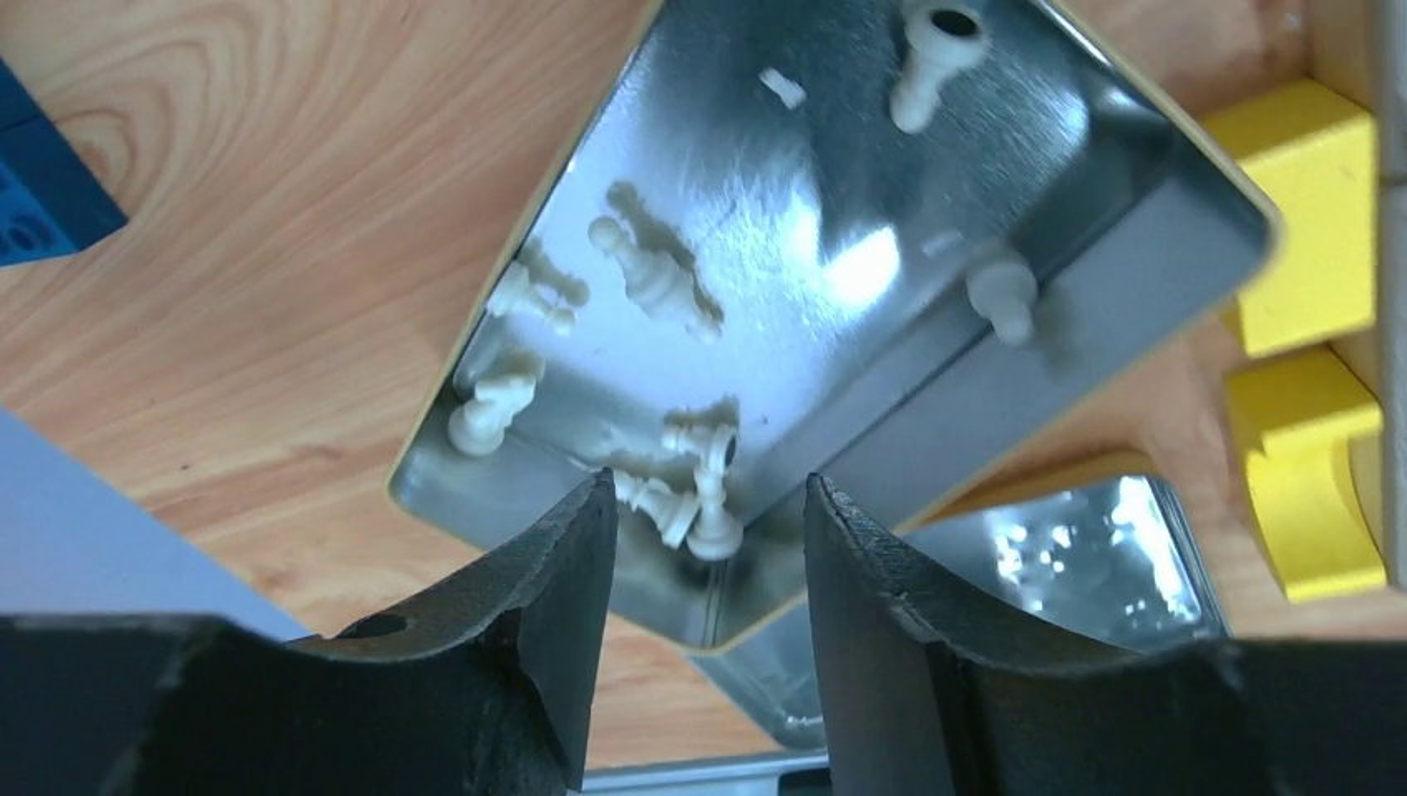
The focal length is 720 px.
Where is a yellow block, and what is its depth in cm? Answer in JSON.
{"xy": [1296, 133], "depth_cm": 13.7}
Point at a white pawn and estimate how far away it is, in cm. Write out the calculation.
Position in the image: (657, 277)
Edge pixels: (594, 221), (714, 340)
Size in the image = √((714 - 594)² + (340 - 221)²) = 169 px
Real size ≈ 4.8 cm
Distance = focal length × real size / size in the image = 720 × 4.8 / 169 = 20.4 cm
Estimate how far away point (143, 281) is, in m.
0.226
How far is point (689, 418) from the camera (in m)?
0.232
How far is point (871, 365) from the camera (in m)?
0.210
